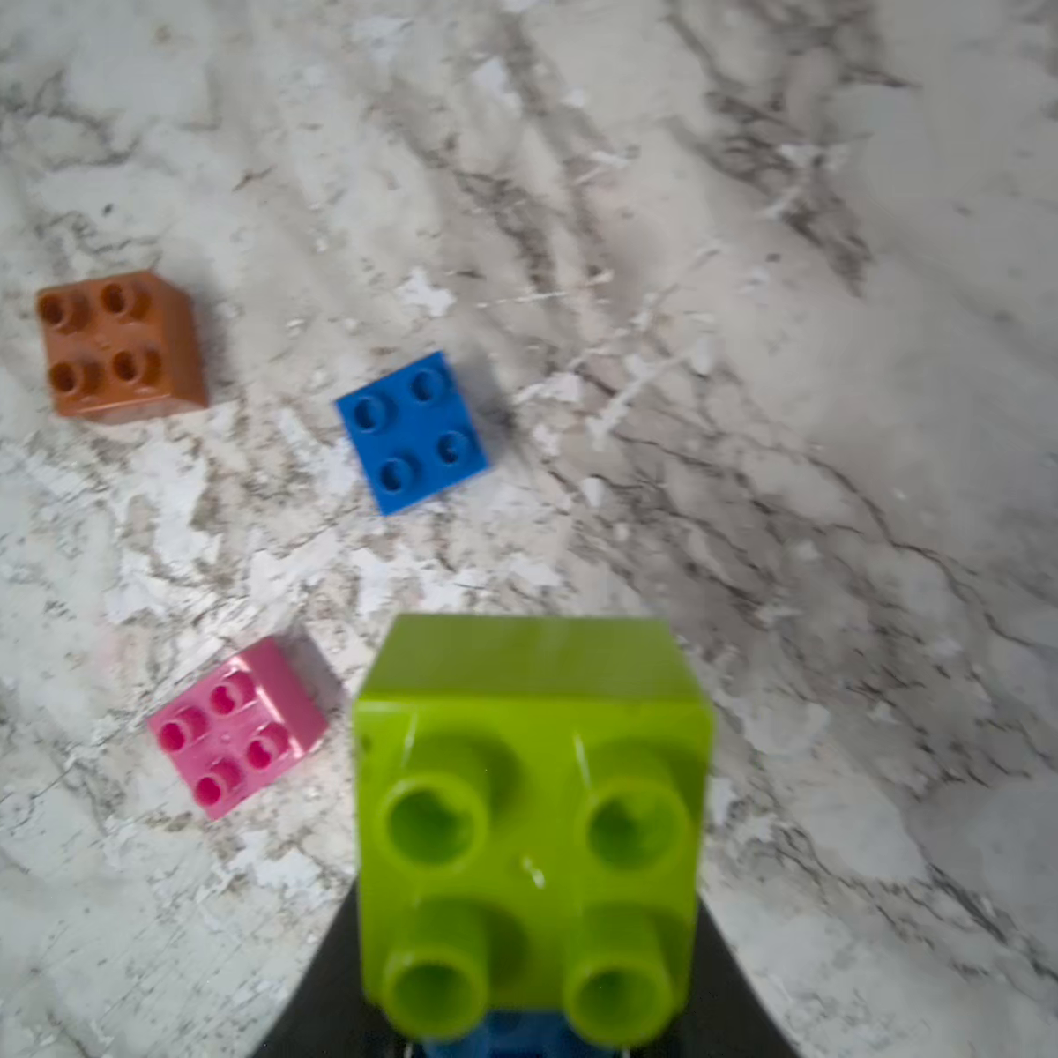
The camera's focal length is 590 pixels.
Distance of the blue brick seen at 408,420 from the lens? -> 6.1 in
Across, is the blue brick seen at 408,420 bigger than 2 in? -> No
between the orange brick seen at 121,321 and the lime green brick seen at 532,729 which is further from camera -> The orange brick
